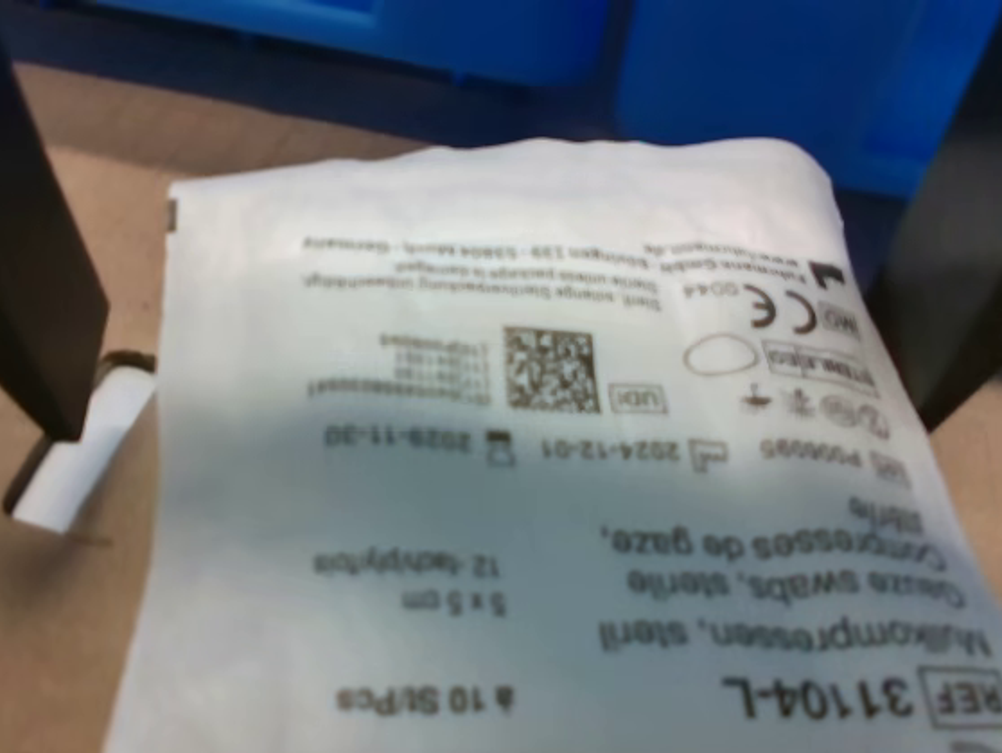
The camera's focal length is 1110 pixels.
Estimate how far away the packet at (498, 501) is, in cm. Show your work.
Actual span ≈ 6.9 cm
Edges: (160, 501), (950, 501)
Span in pixels = 950 - 160 = 790 px
Depth = focal length · actual span / span in pixels = 1110 · 6.9 / 790 = 9.7 cm
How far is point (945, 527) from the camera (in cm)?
9.9
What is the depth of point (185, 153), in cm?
16.2
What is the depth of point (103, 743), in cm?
9.9
